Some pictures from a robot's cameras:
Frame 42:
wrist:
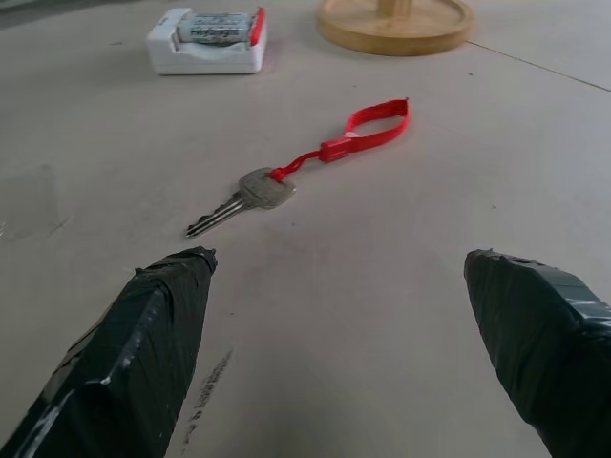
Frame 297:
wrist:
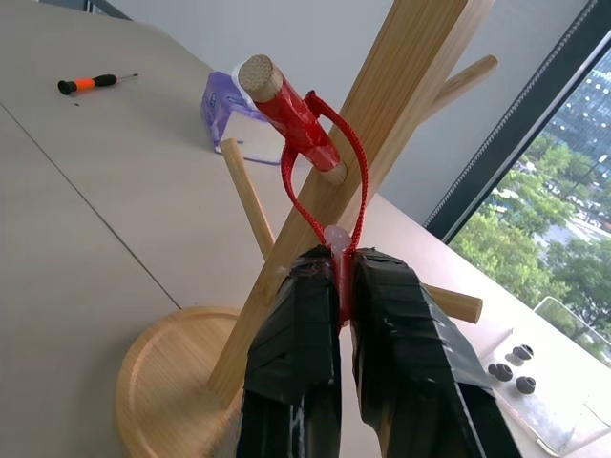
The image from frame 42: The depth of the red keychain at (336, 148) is 18 centimetres.
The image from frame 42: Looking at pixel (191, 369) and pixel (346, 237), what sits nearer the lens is pixel (191, 369).
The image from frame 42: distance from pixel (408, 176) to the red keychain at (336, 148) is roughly 4 centimetres
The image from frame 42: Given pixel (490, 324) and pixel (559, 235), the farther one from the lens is pixel (559, 235).
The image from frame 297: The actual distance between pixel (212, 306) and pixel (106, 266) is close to 8 centimetres.
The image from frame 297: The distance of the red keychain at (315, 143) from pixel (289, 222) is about 6 centimetres.
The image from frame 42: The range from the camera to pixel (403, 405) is 10 centimetres.
